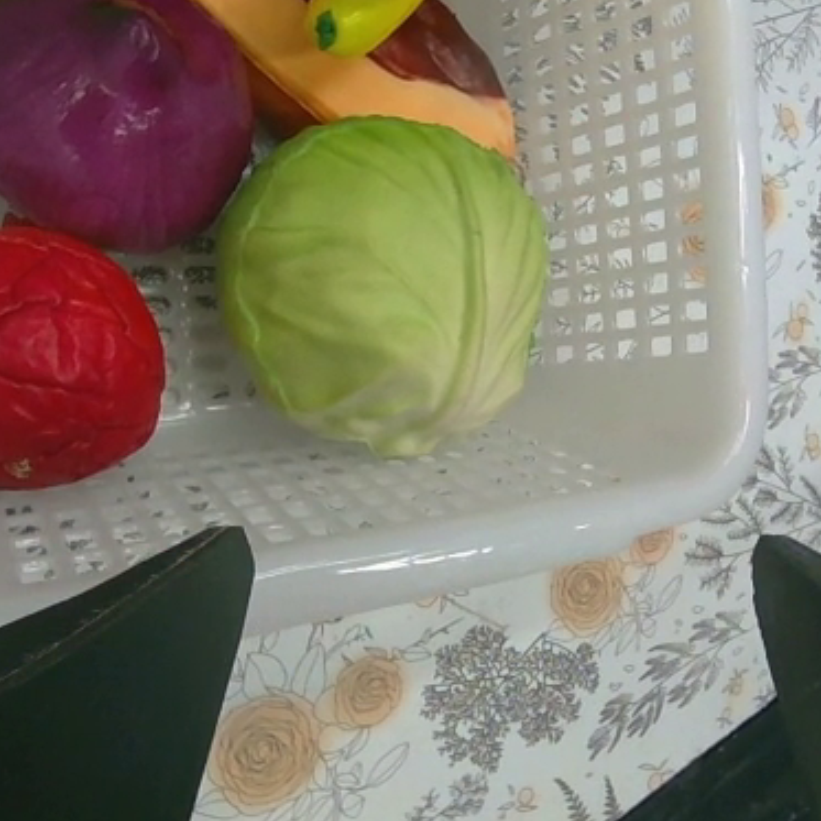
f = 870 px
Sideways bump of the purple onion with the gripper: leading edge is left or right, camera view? left
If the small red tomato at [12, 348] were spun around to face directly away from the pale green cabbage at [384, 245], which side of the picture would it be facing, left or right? left
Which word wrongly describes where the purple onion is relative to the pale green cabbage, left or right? right
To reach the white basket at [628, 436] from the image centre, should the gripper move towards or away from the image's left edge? away from
